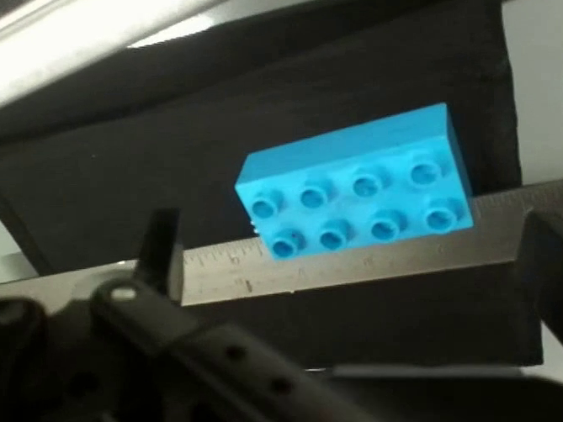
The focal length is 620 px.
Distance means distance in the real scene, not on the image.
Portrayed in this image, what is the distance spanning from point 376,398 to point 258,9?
18.2 cm

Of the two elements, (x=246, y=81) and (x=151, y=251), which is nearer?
(x=151, y=251)

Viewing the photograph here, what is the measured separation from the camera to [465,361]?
0.289 m

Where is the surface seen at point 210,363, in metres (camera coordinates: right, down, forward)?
(-0.010, 0.022, 0.087)

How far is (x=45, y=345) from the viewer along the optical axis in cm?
10.3

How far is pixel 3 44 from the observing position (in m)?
0.212

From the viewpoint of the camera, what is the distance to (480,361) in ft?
0.941

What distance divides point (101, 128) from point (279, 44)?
83 mm

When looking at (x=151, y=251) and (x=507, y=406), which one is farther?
(x=151, y=251)

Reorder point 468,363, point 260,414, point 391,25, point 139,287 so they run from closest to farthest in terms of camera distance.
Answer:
point 260,414
point 139,287
point 391,25
point 468,363

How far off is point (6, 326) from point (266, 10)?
0.171 m

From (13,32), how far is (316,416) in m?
0.188

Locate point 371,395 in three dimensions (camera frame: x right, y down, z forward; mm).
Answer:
(12, 26, 88)

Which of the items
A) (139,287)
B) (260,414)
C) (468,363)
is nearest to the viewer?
(260,414)

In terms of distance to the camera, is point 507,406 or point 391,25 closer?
point 507,406

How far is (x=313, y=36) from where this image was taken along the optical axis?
22.3cm

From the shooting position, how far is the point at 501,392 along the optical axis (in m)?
0.094

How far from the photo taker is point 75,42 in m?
0.208

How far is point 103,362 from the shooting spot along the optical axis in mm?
112

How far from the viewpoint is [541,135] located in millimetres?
244

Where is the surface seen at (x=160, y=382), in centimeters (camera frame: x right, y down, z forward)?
(-1.9, 2.7, 9.6)
